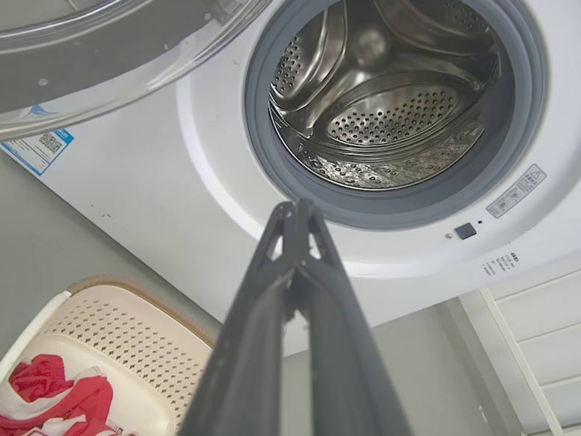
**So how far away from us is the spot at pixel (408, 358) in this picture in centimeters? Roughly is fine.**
130 cm

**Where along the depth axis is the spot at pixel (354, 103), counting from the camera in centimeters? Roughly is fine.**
80 cm

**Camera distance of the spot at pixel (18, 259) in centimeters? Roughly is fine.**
52 cm

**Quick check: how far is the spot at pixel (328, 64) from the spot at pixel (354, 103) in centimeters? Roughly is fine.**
10 cm

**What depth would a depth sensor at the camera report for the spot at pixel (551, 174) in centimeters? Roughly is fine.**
44 cm

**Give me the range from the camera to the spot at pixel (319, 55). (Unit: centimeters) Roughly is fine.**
75 cm

